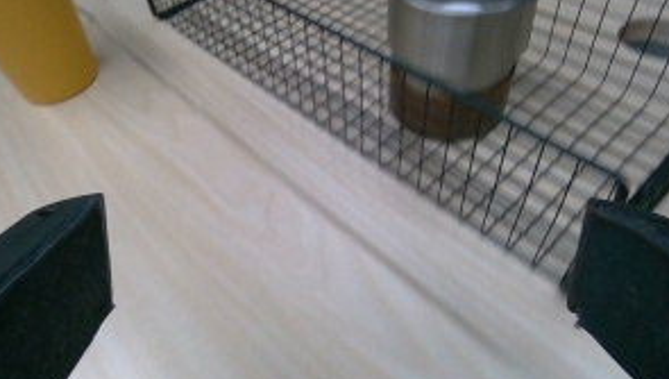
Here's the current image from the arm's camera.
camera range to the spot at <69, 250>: 0.072 meters
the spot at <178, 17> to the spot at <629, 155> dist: 0.341 meters
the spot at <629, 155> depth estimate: 0.277 meters
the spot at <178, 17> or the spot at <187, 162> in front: the spot at <187, 162>
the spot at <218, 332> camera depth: 0.223 meters
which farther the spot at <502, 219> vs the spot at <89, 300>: the spot at <502, 219>
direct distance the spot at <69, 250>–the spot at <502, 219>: 0.221 meters
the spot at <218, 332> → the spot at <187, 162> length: 0.114 meters
